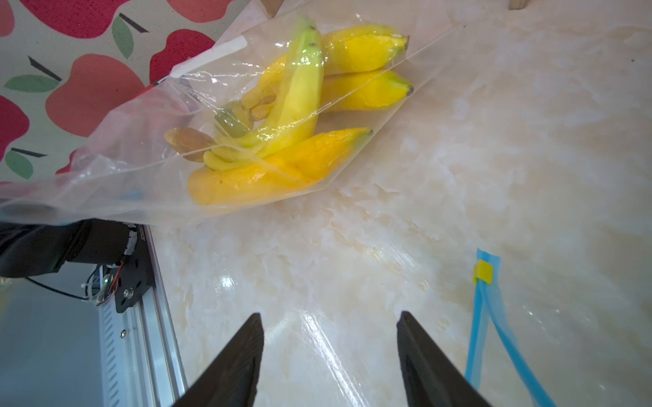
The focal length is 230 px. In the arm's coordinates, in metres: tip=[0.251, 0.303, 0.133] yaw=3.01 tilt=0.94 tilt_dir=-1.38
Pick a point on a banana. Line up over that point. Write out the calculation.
Banana: at (288, 171)
Going straight down, the gripper lands at: (383, 314)
Offset right in the picture: about -0.052 m
Offset up in the picture: about 0.099 m
Picture right, in the arm's axes = (cos(yaw), sin(yaw)) = (cos(3.01), sin(3.01)) = (-0.991, 0.131)
Picture up, in the arm's axes = (-sin(yaw), cos(yaw)) = (-0.131, -0.991)
Move = offset right * picture right + offset up * picture up = -0.052 * (-0.991, 0.131) + 0.099 * (-0.131, -0.991) = (0.039, -0.105) m
Goal = tip + move = (0.251, 0.303) + (0.039, -0.105) = (0.290, 0.198) m
Distance to move = sqrt(0.039^2 + (-0.105)^2) = 0.112 m
Lined up before moving (within 0.02 m)? 0.112 >= 0.02, so no
